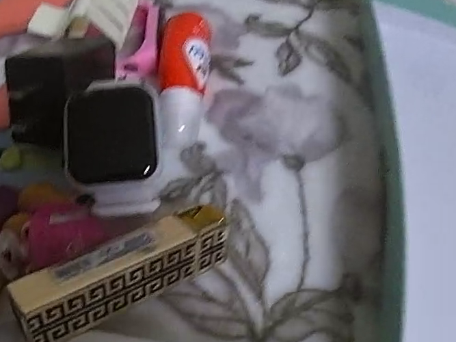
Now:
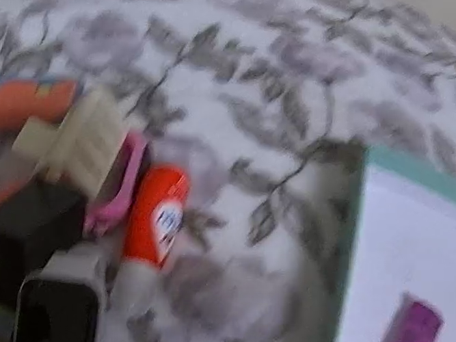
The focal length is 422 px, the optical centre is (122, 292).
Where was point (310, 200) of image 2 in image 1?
[327, 38]
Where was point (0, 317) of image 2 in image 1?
[43, 165]
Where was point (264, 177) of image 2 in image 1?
[278, 25]
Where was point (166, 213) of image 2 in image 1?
[195, 47]
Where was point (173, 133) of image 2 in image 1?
[182, 3]
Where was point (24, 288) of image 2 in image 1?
[69, 105]
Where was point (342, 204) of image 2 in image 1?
[357, 39]
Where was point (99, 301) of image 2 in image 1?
[153, 103]
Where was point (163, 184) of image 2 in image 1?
[187, 25]
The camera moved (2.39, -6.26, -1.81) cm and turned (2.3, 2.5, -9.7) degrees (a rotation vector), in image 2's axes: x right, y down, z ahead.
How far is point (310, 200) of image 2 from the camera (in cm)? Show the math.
Same point in image 1: (327, 38)
Lens distortion: too large to triangulate
Depth by eye ≈ 21.0 cm
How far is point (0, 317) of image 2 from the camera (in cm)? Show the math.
Same point in image 1: (43, 165)
Lens distortion: too large to triangulate
Depth by eye ≈ 18.7 cm
